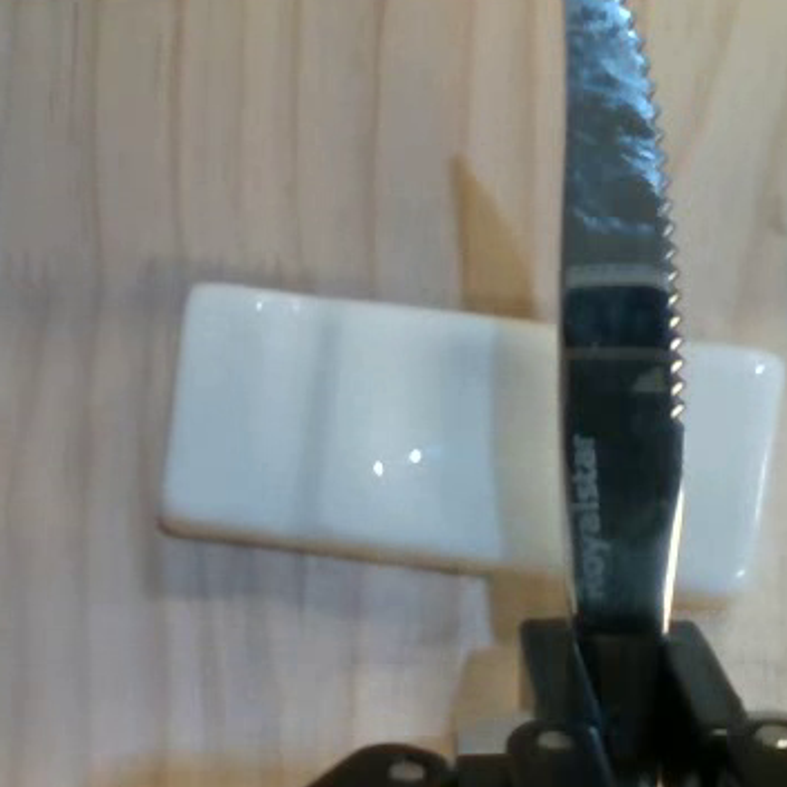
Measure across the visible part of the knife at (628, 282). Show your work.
Real size ≈ 1.3 cm
Edges: (561, 284), (673, 281)
Size in the image = √((673 − 561)² + (284 − 281)²) = 112 px
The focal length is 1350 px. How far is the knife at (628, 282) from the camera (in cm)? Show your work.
Distance = focal length × real size ÷ size in the image = 1350 × 1.3 ÷ 112 = 15.7 cm
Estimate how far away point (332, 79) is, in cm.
26.5
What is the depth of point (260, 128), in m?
0.264
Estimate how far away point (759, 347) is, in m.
0.248
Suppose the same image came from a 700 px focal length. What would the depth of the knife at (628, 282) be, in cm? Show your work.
Distance = focal length × real size ÷ size in the image = 700 × 1.3 ÷ 112 = 8.1 cm
